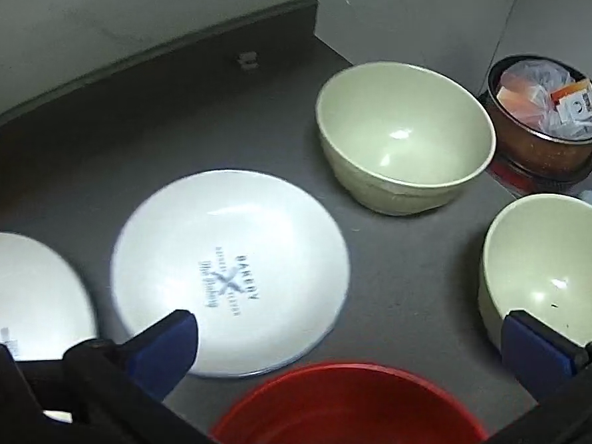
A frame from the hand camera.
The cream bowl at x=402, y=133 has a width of 13.7 cm.
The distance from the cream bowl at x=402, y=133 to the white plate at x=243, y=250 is 18.4 cm.
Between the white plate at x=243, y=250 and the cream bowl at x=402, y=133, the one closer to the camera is the white plate.
